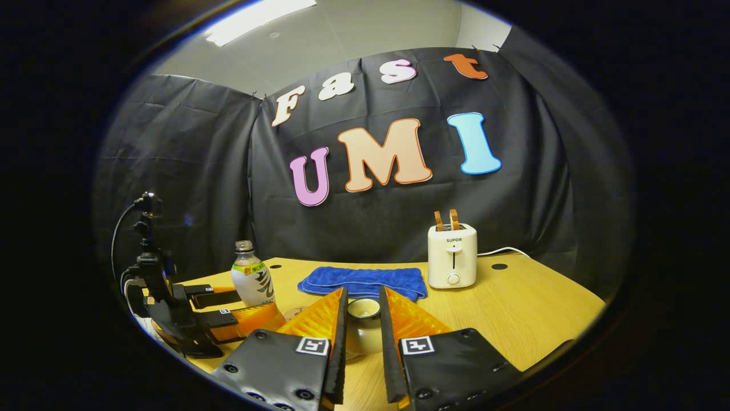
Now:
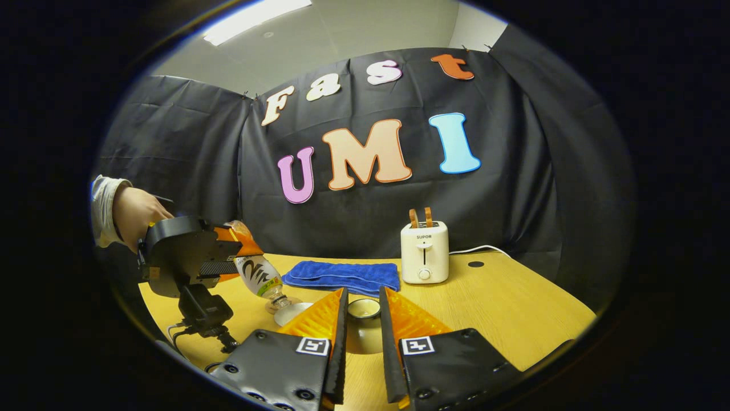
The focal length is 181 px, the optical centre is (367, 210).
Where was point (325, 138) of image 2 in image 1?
[341, 138]
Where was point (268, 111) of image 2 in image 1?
[279, 111]
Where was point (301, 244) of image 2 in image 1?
[317, 248]
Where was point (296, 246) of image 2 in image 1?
[312, 250]
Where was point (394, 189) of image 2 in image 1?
[414, 191]
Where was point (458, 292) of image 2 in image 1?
[487, 296]
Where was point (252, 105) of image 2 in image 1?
[262, 106]
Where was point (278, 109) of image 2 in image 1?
[289, 109]
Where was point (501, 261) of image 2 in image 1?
[523, 262]
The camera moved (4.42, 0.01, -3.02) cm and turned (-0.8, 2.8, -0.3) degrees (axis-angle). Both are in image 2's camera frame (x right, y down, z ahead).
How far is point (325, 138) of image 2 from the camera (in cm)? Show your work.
Same point in image 1: (341, 138)
Lens distortion: too large to triangulate
Depth ≈ 85.9 cm
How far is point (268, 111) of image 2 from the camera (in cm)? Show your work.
Same point in image 1: (279, 111)
Lens distortion: too large to triangulate
Depth ≈ 109.1 cm
